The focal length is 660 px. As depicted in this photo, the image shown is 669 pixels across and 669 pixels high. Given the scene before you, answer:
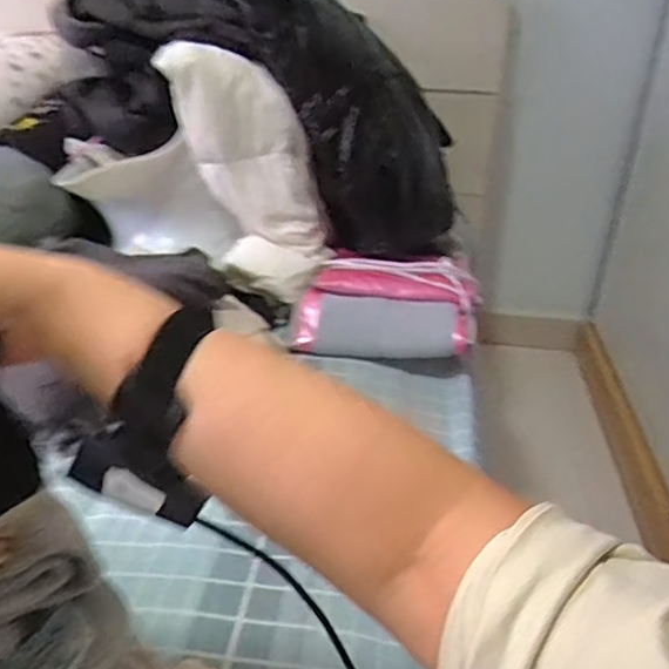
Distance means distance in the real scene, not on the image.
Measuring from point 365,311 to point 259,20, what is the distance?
0.439 m

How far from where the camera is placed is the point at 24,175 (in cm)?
109.5

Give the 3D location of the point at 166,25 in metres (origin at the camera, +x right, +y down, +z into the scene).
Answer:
(-0.258, -0.472, 1.027)

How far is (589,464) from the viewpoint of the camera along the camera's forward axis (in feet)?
5.347

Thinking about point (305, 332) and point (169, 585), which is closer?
point (169, 585)

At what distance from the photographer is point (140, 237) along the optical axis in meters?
1.103

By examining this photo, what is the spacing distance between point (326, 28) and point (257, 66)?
112 millimetres

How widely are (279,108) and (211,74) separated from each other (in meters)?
0.107

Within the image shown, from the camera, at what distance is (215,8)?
0.978 meters

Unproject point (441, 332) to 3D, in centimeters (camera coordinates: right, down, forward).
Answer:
(14.7, -0.2, 90.8)

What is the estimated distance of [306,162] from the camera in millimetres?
1015

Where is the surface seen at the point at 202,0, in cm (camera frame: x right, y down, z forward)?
(-19.4, -48.9, 98.7)

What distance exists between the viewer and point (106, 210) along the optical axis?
1.096m

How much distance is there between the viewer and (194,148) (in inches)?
39.17

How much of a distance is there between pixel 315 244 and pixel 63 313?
2.498 feet

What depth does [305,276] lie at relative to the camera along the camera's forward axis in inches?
39.90

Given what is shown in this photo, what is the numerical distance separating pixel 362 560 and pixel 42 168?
105.0 centimetres

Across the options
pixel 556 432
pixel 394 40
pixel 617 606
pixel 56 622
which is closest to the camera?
pixel 617 606

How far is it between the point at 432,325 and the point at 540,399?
2.907 ft

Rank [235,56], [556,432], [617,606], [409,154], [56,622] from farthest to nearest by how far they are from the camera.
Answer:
[556,432] → [409,154] → [235,56] → [56,622] → [617,606]

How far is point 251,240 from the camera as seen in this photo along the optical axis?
1.025 m

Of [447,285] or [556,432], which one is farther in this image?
[556,432]
